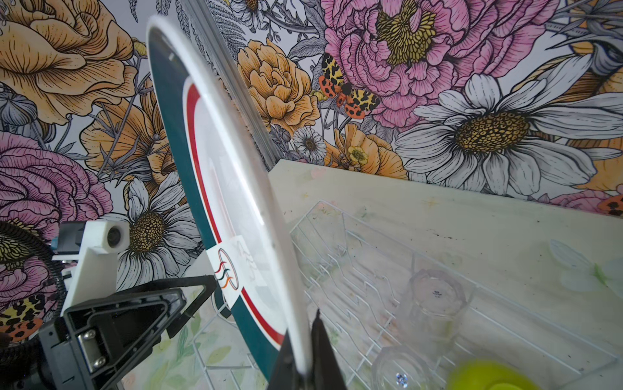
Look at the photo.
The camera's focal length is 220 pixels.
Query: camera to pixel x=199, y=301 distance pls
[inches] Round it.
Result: 10 in.
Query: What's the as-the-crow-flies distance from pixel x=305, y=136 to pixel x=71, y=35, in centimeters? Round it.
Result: 53 cm.
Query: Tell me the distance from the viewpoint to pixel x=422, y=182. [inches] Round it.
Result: 21 in.
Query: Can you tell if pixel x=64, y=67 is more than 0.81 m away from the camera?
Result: No.
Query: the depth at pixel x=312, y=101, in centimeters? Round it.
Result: 58 cm.
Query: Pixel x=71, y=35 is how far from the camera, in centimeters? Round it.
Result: 41 cm.
